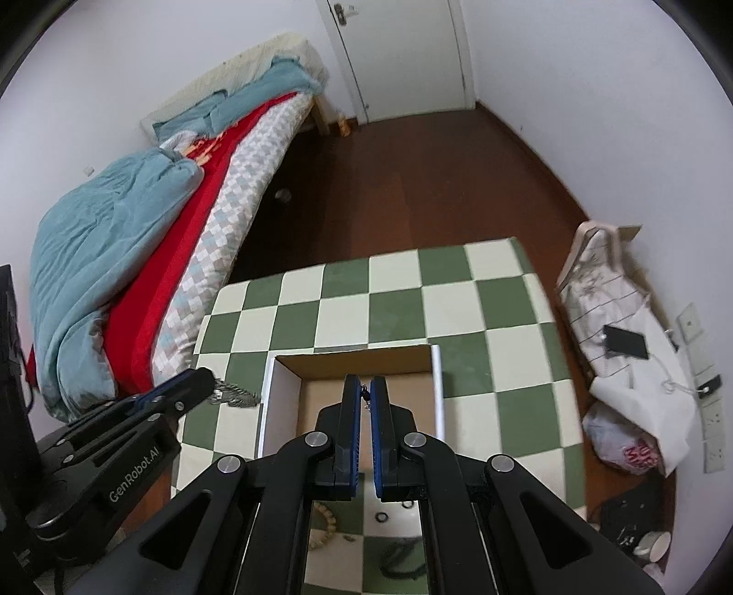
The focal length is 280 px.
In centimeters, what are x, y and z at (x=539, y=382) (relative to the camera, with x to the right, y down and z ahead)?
(20.2, 8.2, 27.4)

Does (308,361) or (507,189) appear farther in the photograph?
(507,189)

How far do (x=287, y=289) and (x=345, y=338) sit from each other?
0.468 ft

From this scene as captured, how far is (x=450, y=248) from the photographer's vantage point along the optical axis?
407 millimetres

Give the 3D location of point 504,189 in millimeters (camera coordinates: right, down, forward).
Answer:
(624, -544, 1074)

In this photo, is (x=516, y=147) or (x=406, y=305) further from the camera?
(x=516, y=147)

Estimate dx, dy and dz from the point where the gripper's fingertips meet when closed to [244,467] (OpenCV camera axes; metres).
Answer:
(-0.033, 0.006, -0.066)

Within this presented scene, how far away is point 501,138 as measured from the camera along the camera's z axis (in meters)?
1.32

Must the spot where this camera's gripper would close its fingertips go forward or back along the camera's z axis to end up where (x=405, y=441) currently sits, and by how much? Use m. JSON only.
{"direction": "back", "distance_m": 0.054}

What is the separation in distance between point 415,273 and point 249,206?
0.56 meters

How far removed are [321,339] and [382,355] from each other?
122 mm

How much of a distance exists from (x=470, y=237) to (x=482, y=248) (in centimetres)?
64.1

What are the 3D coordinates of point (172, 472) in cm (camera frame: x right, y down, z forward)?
(-30.2, 25.4, 31.2)

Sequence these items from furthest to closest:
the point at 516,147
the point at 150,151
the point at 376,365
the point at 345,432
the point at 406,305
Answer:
the point at 516,147 > the point at 150,151 > the point at 406,305 > the point at 376,365 > the point at 345,432

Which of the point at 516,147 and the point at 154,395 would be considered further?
the point at 516,147

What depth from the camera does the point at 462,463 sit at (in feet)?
0.23

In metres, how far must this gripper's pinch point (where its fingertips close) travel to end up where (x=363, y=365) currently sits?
0.18

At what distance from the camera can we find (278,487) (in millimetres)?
56

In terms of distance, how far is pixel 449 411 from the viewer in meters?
0.29

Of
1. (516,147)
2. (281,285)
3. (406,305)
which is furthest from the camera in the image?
(516,147)

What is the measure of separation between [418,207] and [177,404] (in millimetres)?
1162

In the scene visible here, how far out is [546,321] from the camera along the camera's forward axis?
1.009 feet

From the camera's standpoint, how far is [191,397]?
130 mm

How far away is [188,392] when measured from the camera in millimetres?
130

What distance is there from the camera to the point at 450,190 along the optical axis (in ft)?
3.74

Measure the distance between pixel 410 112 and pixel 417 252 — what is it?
1.95 m

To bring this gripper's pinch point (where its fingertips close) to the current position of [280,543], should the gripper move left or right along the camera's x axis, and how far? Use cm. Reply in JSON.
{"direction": "left", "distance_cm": 1.8}
